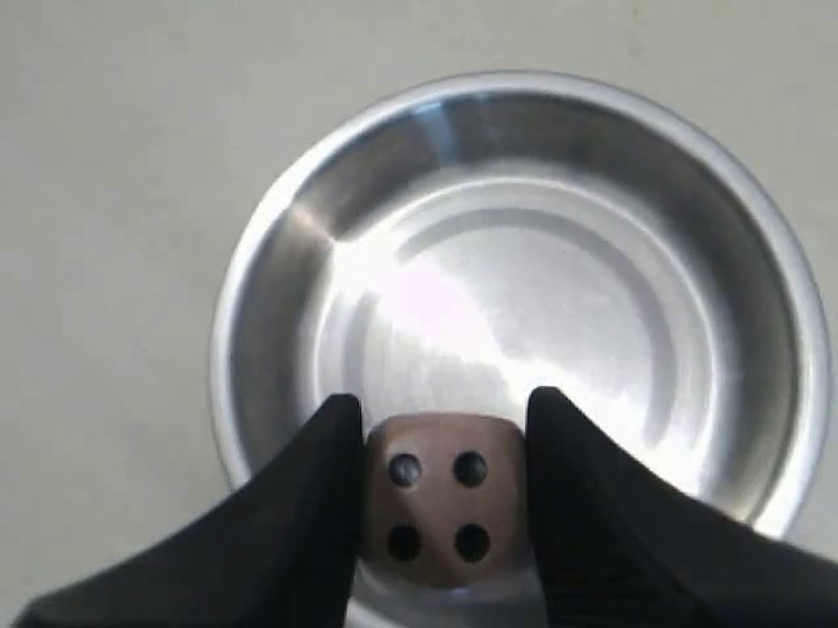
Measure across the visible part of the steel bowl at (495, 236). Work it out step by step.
True span ~ 17.1 cm
Edges: (231, 264), (824, 319)
Span in pixels = sqrt((824 - 231)**2 + (319 - 264)**2) = 596 px
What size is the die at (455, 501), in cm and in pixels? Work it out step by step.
True span ~ 2.7 cm
Edges: (365, 501), (525, 501)
Span in pixels = 525 - 365 = 160 px
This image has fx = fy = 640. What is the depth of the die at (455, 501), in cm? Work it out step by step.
Distance = focal length * true span / span in pixels = 640 * 2.7 / 160 = 10.8 cm
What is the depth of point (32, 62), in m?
0.30
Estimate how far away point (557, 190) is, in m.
0.23
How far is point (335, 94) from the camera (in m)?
0.27
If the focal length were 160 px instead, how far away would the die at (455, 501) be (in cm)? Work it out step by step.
Distance = focal length * true span / span in pixels = 160 * 2.7 / 160 = 2.7 cm
